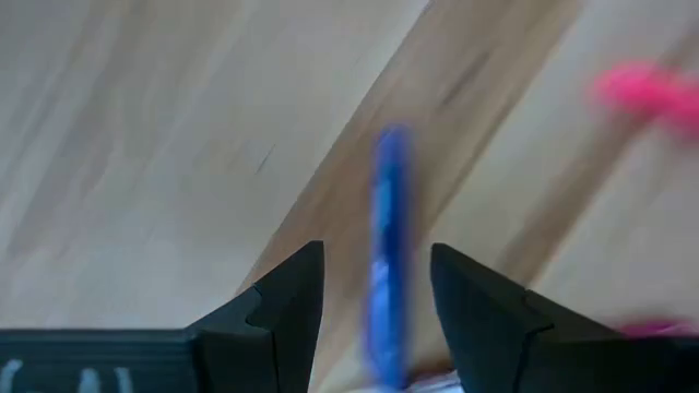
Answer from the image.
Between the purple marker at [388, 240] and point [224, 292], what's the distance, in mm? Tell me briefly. The purple marker at [388, 240] and point [224, 292] sit about 57 mm from each other.
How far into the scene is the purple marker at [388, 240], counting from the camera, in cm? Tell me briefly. Along the camera's viewing axis, the purple marker at [388, 240] is 11.7 cm out.
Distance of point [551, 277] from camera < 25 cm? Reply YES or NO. YES.
